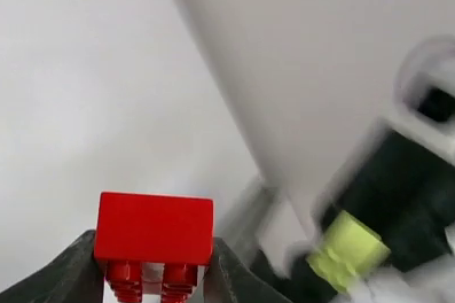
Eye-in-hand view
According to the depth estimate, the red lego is 0.12 metres from the camera.
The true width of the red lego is 0.03 metres.
